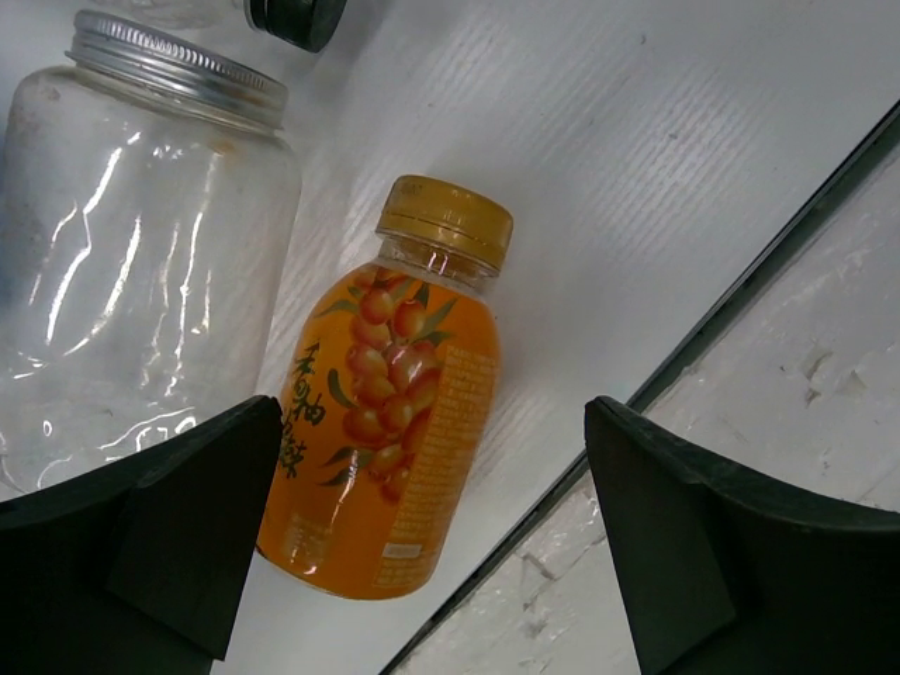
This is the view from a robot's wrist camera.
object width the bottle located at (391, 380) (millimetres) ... 57
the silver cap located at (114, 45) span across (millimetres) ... 12
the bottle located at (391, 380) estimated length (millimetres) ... 115
